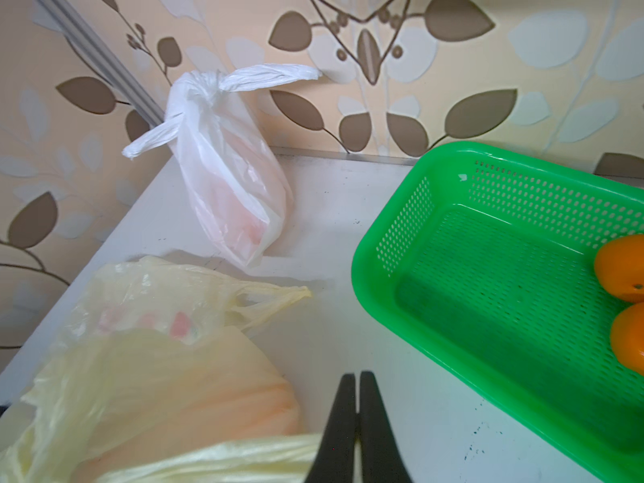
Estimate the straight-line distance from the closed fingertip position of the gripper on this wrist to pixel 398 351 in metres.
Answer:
0.289

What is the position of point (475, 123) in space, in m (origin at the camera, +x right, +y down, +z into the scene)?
(0.249, -0.178, 0.408)

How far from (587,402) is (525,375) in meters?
0.058

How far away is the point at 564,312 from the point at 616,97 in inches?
10.49

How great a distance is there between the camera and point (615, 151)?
0.346 m

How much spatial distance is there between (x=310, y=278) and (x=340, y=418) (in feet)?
1.247

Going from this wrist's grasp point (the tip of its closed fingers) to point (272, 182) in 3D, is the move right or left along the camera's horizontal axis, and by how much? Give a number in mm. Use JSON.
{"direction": "left", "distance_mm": 88}

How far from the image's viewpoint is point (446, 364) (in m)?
0.255

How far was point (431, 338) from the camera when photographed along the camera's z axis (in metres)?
0.275

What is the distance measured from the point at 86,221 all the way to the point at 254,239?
0.486m

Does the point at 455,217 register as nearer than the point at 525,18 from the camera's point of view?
No

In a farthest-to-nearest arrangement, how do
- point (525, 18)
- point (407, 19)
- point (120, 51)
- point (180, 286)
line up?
point (120, 51) > point (180, 286) > point (407, 19) > point (525, 18)

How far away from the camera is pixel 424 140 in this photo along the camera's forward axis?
1.550ft

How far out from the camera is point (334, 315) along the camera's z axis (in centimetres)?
41.0

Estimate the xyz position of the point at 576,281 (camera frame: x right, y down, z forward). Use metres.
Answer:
(0.330, 0.049, 0.313)

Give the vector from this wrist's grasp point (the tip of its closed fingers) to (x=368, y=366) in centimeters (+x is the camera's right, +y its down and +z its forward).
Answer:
(5.3, 10.7, 26.4)

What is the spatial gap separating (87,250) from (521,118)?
3.007 ft

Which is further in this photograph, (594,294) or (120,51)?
(120,51)

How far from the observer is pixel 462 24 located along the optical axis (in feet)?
1.036

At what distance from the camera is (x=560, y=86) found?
318 millimetres

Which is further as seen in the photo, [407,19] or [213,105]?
[213,105]

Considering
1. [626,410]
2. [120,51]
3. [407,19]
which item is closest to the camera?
[626,410]

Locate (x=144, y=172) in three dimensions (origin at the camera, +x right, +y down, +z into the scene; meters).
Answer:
(-0.453, -0.167, 0.761)

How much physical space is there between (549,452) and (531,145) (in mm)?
389

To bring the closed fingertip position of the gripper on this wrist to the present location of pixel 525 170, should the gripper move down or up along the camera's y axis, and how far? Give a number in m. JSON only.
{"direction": "up", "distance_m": 0.134}

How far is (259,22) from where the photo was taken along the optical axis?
1.425 feet

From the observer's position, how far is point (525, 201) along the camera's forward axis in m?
0.342
